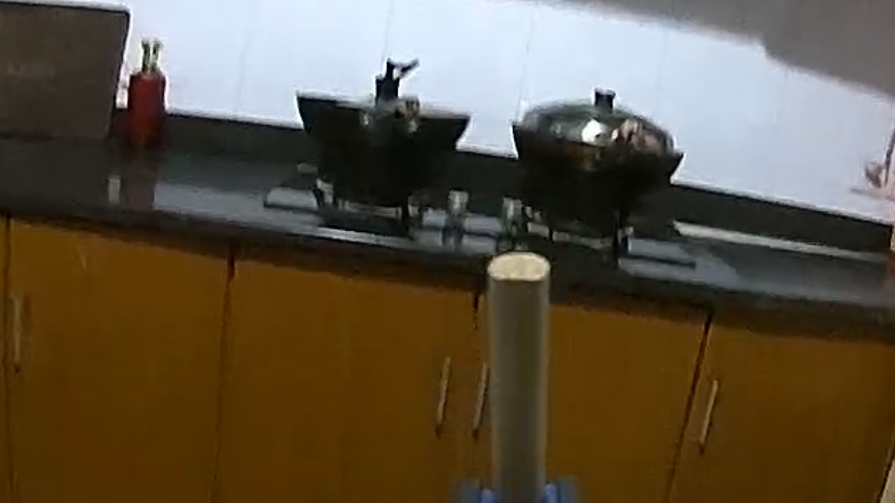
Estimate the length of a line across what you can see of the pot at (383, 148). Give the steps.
Actual size ≈ 26.8 cm
Edge pixels: (317, 162), (456, 112)
Size in pixels = √((456 − 317)² + (162 − 112)²) = 148 px
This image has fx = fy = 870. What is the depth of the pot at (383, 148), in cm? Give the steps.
Depth = focal length × actual size ÷ size in pixels = 870 × 26.8 ÷ 148 = 157.5 cm
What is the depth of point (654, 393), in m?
1.43
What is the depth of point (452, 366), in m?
1.37
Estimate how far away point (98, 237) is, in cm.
124.8
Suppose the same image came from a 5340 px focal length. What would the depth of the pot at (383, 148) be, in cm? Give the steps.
Depth = focal length × actual size ÷ size in pixels = 5340 × 26.8 ÷ 148 = 967.0 cm
